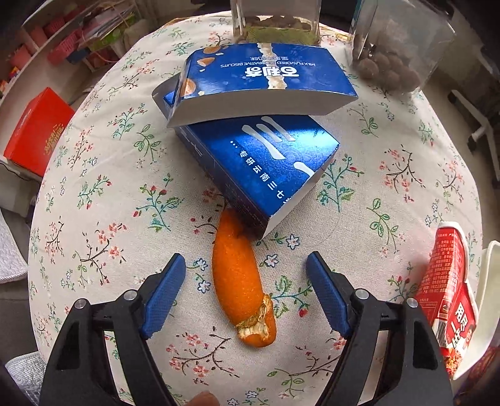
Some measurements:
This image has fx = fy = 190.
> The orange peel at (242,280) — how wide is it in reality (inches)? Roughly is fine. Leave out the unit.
1
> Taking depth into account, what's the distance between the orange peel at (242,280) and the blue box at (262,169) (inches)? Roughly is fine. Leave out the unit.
2
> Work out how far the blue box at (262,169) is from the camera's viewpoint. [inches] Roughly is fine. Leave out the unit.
3
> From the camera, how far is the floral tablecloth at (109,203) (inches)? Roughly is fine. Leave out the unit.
5
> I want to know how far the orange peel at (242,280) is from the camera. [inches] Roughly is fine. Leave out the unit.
4
